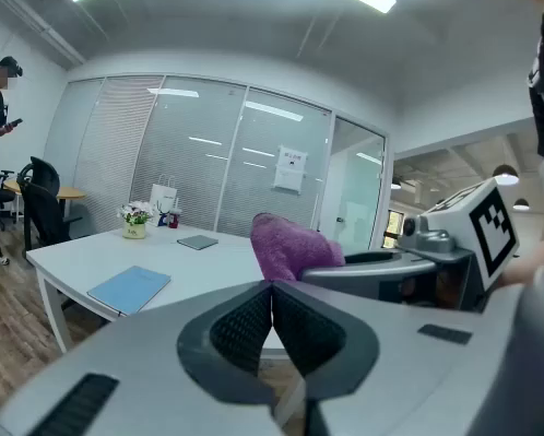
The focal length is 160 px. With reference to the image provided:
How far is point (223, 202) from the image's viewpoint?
5.808 ft

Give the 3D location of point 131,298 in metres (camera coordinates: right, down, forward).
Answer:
(-0.351, 0.216, 0.327)

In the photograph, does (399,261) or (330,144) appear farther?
(330,144)

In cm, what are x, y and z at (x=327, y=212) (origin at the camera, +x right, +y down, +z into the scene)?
(70.4, -6.1, 204.8)

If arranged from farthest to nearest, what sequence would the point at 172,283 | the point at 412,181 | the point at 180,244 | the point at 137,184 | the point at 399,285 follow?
the point at 412,181
the point at 137,184
the point at 180,244
the point at 172,283
the point at 399,285

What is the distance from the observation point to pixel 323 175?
191.4 centimetres

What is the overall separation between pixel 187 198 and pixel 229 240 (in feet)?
3.090

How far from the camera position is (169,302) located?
1.253 ft

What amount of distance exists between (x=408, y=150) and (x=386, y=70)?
5.312 feet

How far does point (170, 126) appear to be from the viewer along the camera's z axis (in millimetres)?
1593

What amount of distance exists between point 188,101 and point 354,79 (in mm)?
2430

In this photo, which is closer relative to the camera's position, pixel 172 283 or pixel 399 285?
pixel 399 285

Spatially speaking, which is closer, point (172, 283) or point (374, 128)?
point (172, 283)

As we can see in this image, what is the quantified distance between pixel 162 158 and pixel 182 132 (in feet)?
1.292

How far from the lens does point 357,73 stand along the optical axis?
1833 millimetres

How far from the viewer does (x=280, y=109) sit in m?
1.761

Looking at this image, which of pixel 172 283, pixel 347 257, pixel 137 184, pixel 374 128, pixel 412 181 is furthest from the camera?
pixel 412 181

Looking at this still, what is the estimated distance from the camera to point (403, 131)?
195.2 centimetres

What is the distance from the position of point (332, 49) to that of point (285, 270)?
10.638 feet

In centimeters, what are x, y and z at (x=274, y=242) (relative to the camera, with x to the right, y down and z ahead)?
(0.2, 2.2, 15.1)

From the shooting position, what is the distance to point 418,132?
1.695 metres

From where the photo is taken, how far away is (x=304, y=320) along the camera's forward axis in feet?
0.250

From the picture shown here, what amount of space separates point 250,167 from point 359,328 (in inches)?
72.88
